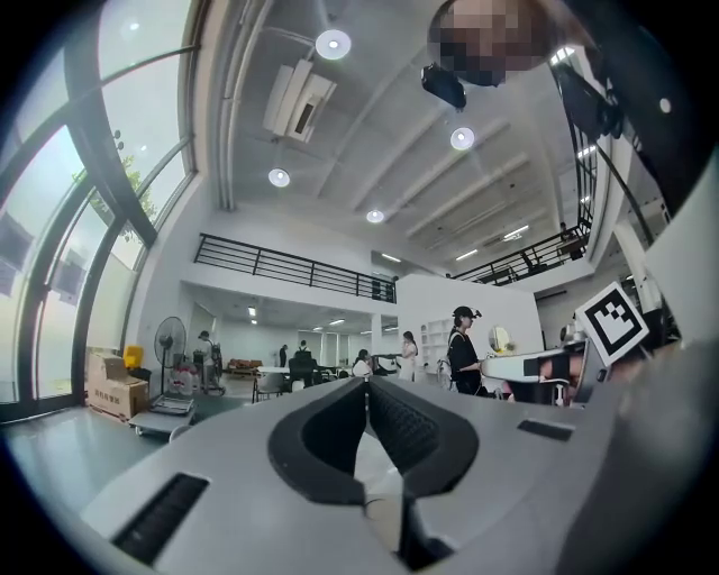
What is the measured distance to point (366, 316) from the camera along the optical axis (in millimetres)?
5586

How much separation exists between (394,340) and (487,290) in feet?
16.89

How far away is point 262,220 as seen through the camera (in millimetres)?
4320

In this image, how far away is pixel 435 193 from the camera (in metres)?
5.14

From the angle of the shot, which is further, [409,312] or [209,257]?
[409,312]

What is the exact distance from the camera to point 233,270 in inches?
135.71

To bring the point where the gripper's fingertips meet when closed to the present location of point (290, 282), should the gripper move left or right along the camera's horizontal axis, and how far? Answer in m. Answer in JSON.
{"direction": "left", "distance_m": 1.889}

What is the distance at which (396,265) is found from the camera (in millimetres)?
7636

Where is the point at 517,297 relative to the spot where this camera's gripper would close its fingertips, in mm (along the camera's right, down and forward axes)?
(3368, 90, 2849)

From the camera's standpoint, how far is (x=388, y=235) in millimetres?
6760

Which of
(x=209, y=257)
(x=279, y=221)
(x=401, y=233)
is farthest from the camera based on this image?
(x=401, y=233)

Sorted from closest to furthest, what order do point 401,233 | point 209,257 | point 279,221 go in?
point 209,257
point 279,221
point 401,233

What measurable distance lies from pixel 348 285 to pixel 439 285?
2.69m

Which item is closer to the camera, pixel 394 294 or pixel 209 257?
pixel 209 257

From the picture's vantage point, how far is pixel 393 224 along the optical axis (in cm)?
661.9

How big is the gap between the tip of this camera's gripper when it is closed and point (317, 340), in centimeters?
867.0

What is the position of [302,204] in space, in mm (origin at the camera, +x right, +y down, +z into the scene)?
(-2007, -2845, 5088)

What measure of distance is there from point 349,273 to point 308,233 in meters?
1.85

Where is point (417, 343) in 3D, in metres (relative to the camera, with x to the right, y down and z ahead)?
(1.544, 1.509, 4.606)

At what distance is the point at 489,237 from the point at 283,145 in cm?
864.9

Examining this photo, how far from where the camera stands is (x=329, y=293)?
4676 millimetres

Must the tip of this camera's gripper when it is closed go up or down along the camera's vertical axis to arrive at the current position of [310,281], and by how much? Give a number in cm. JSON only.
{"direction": "up", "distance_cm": 31.0}

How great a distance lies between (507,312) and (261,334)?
8.71 metres

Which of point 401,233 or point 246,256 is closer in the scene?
point 246,256

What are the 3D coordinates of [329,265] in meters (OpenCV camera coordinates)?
(-1.006, -0.748, 4.979)

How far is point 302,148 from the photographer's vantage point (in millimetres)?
3617

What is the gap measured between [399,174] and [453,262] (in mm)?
5898
